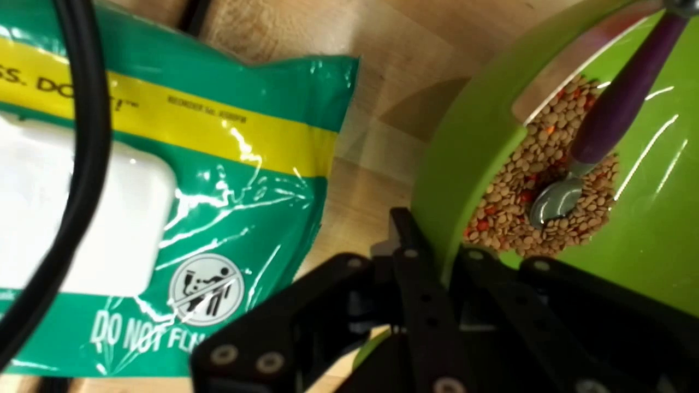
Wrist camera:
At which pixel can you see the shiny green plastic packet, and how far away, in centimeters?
(x=262, y=219), 16.9 cm
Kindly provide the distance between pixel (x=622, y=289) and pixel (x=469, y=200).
4.7 cm
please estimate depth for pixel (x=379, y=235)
24.3 cm
